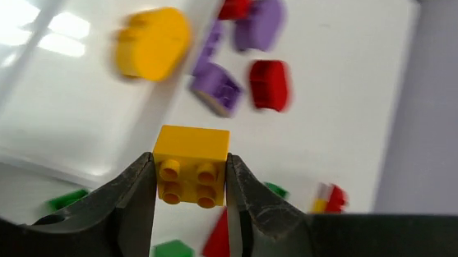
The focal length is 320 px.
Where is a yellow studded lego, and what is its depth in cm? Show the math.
Position in the image: (190, 155)
Edge pixels: (186, 201), (192, 127)
Apparent size = √((192 - 186)² + (201 - 127)²) = 74 px
Actual size ≈ 3.4 cm
Distance from the camera = focal length × actual size / apparent size = 320 × 3.4 / 74 = 14.7 cm
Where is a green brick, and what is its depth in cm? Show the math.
Position in the image: (55, 202)
Edge pixels: (49, 207), (86, 190)
Apparent size = √((86 - 49)² + (207 - 190)²) = 41 px
Actual size ≈ 3.0 cm
Distance from the camera = focal length × actual size / apparent size = 320 × 3.0 / 41 = 23.4 cm
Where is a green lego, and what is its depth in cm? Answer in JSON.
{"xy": [172, 255], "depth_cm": 31.7}
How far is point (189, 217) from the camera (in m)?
0.357
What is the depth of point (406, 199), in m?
0.753
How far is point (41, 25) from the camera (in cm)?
22.3
